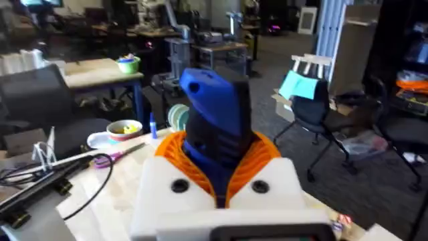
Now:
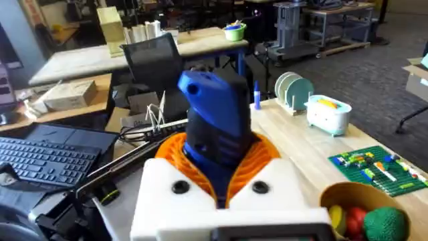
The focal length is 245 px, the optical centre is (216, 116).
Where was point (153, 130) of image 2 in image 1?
[44, 169]
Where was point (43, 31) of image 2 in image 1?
out of view
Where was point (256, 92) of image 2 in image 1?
[152, 123]
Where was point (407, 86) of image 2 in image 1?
[276, 110]
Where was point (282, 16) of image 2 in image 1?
[174, 50]
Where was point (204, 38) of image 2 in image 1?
[97, 69]
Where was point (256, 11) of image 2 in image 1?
[150, 43]
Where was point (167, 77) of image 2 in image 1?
[53, 111]
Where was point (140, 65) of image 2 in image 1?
[17, 99]
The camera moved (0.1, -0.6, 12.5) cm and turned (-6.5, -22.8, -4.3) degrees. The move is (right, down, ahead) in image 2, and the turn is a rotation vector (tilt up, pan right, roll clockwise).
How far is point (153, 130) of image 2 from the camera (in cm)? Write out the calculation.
Match in image 1: (44, 169)
Lens distortion: small
Corrected for the turn = (44, 169) rotated by (6.5, 22.8, 4.3) degrees = (162, 127)
Disparity in x = 162 − 153 = 9 px, too small to triangulate
Depth ≈ 89.6 cm
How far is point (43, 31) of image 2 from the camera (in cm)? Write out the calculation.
Match in image 1: out of view, so can't triangulate
Depth ≈ 283.3 cm
